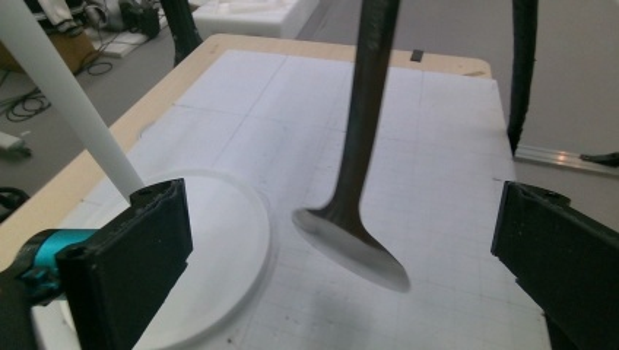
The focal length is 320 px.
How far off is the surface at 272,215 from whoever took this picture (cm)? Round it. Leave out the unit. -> 36
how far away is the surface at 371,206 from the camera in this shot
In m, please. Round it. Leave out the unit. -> 0.36
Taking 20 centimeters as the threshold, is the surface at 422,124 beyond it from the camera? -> Yes
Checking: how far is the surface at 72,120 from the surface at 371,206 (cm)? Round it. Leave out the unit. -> 28
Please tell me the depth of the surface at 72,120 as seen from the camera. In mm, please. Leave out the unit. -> 196
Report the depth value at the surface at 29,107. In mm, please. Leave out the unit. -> 1634
